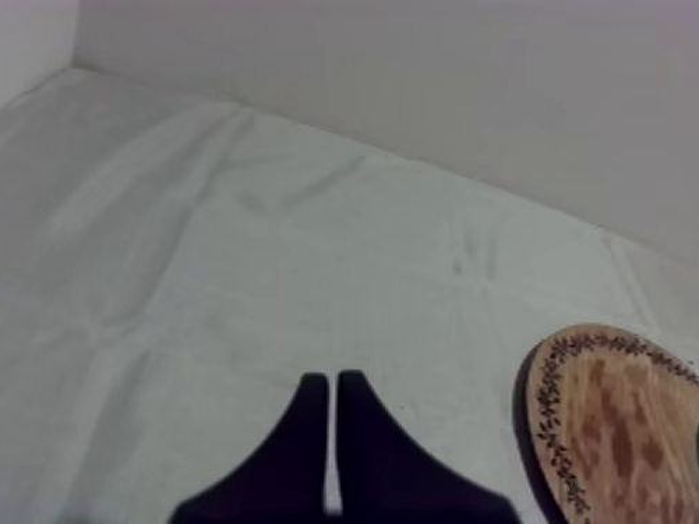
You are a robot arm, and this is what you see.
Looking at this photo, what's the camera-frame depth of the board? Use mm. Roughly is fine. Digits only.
383
